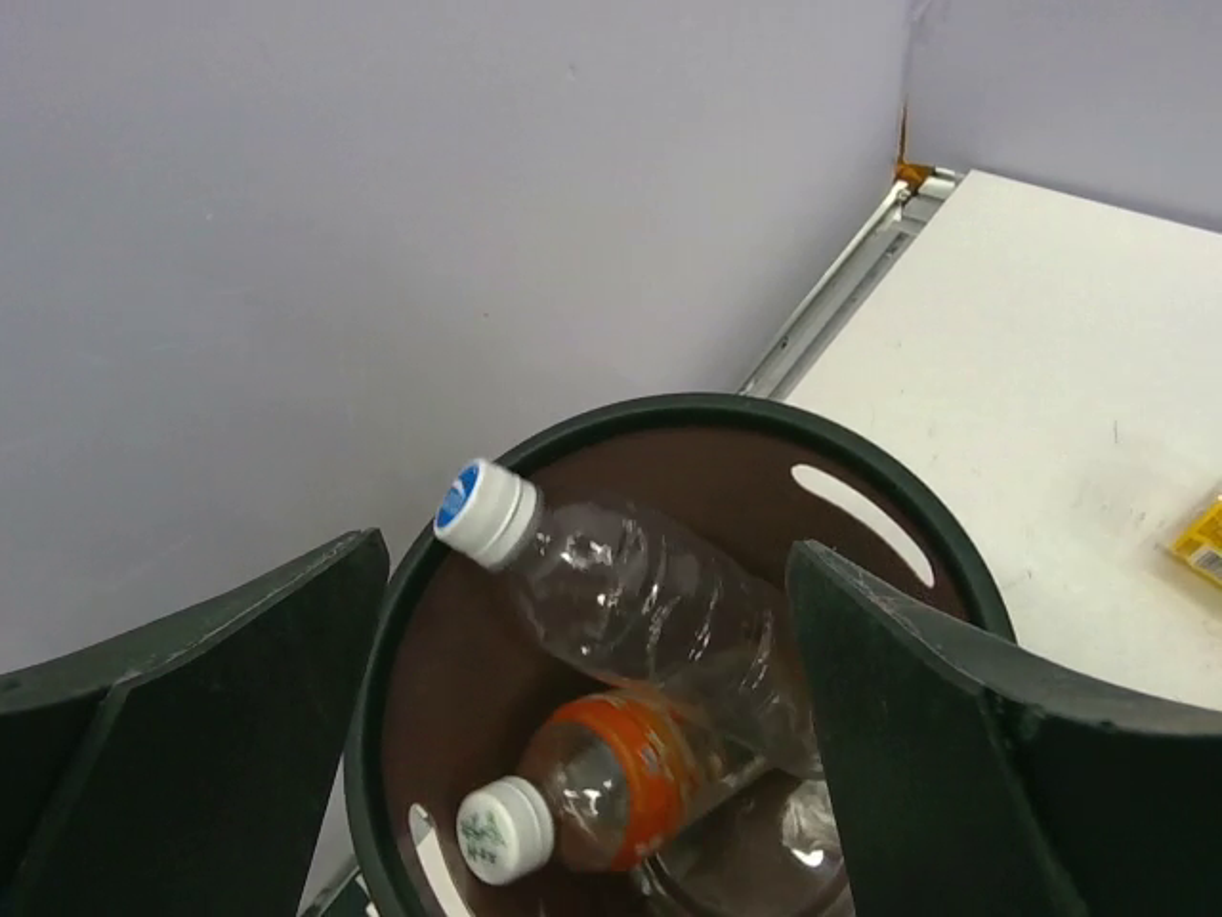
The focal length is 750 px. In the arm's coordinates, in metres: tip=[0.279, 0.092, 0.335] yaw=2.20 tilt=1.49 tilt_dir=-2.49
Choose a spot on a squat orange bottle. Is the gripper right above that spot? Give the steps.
Squat orange bottle: at (613, 774)
Going straight down, the gripper lands at: (706, 760)
Offset right in the picture ≈ -0.029 m
Offset up in the picture ≈ -0.010 m
Picture right, in the arm's axes = (cos(yaw), sin(yaw)) = (cos(2.20), sin(2.20)) = (-0.589, 0.808)
Picture up, in the arm's axes = (-sin(yaw), cos(yaw)) = (-0.808, -0.589)
Move = offset right × picture right + offset up × picture up = -0.029 × (-0.589, 0.808) + (-0.010) × (-0.808, -0.589) = (0.025, -0.018) m
Goal = tip + move = (0.279, 0.092) + (0.025, -0.018) = (0.304, 0.074) m
Distance to move = √(0.025² + (-0.018)²) = 0.031 m
Lined up (within 0.02 m)? 0.031 ≥ 0.02, so no
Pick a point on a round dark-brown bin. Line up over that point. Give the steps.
Round dark-brown bin: at (650, 407)
Going straight down, the gripper lands at: (706, 760)
Offset right in the picture ≈ 0.000 m
Offset up in the picture ≈ 0.094 m
Picture right, in the arm's axes = (cos(yaw), sin(yaw)) = (cos(2.20), sin(2.20)) = (-0.589, 0.808)
Picture up, in the arm's axes = (-sin(yaw), cos(yaw)) = (-0.808, -0.589)
Move = offset right × picture right + offset up × picture up = 0.000 × (-0.589, 0.808) + 0.094 × (-0.808, -0.589) = (-0.076, -0.055) m
Goal = tip + move = (0.279, 0.092) + (-0.076, -0.055) = (0.203, 0.037) m
Distance to move = √((-0.076)² + (-0.055)²) = 0.094 m
Lined up already (within 0.02 m)? 0.094 ≥ 0.02, so no
